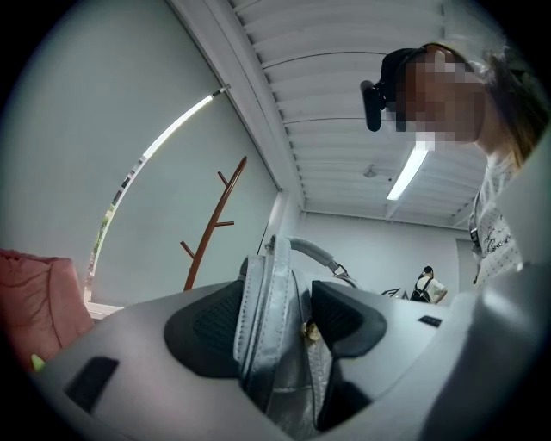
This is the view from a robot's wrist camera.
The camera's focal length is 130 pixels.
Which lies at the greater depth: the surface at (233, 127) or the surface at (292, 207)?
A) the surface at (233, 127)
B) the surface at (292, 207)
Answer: B
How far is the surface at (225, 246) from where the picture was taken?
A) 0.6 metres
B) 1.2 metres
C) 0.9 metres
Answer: B
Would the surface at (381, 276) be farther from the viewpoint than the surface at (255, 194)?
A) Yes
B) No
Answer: A
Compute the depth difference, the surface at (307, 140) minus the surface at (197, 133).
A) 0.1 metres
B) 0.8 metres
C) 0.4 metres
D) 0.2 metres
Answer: B
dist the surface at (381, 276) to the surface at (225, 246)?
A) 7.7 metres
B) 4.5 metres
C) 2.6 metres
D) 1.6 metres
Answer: C
